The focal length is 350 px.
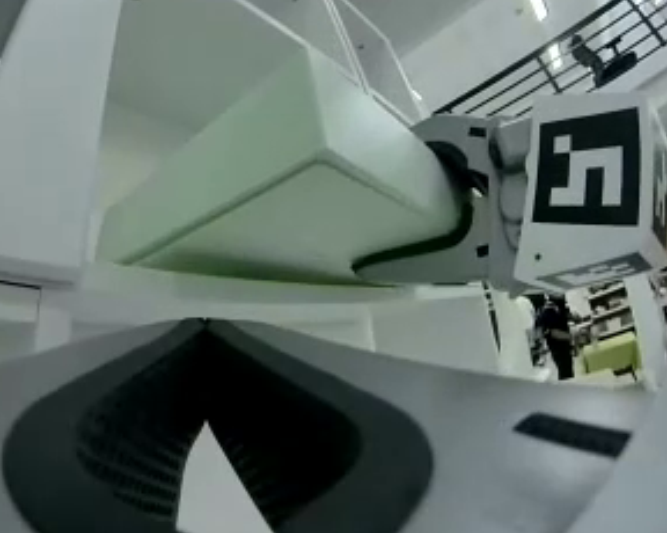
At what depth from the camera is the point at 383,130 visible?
168mm

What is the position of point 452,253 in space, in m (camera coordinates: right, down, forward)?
(0.077, -0.006, 0.240)

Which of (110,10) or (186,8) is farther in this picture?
(186,8)

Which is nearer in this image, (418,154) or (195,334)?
(195,334)

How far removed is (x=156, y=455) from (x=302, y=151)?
112 mm

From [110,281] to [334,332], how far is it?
1.958 ft

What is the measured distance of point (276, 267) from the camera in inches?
9.67

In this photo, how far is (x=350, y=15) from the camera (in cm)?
68.5

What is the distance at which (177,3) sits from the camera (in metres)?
0.275

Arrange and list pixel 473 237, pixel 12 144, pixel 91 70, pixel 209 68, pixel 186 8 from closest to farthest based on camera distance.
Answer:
1. pixel 12 144
2. pixel 91 70
3. pixel 473 237
4. pixel 186 8
5. pixel 209 68

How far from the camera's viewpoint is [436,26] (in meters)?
4.822

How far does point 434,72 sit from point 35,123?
19.479ft

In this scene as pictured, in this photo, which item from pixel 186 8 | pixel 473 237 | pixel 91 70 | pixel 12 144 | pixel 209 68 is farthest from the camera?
pixel 209 68

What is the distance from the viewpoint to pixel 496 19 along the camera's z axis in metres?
4.509

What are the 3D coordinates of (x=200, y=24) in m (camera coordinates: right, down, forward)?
(-0.139, -0.274, 0.314)

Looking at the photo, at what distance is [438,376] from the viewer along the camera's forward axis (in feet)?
0.299

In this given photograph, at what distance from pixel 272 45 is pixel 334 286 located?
1.007 feet

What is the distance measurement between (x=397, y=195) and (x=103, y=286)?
14.7cm

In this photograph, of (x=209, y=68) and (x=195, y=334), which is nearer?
(x=195, y=334)

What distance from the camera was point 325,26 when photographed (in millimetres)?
542

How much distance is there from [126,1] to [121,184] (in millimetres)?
239

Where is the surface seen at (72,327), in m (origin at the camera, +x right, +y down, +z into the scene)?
(-0.122, 0.039, 0.145)

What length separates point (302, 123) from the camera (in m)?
0.131
